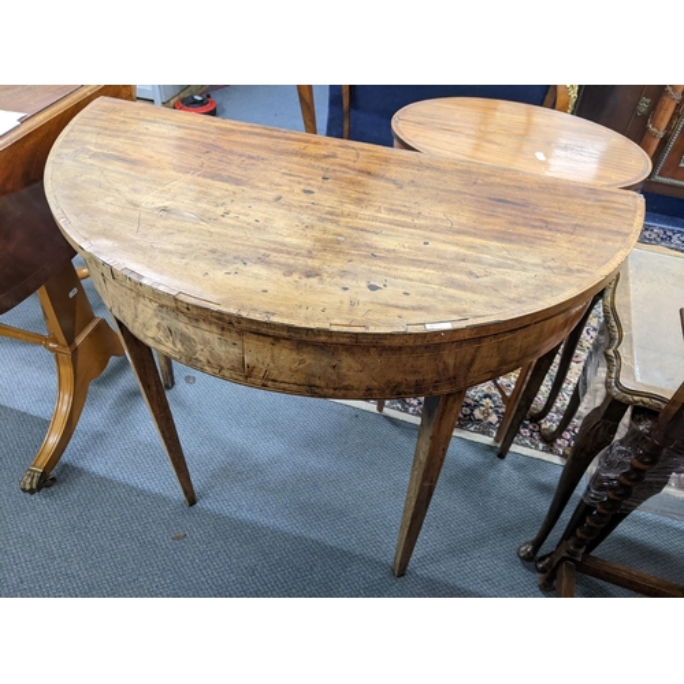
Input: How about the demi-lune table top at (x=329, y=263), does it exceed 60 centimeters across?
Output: Yes.
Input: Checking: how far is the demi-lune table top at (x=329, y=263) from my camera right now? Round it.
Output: Looks like 1.10 meters.
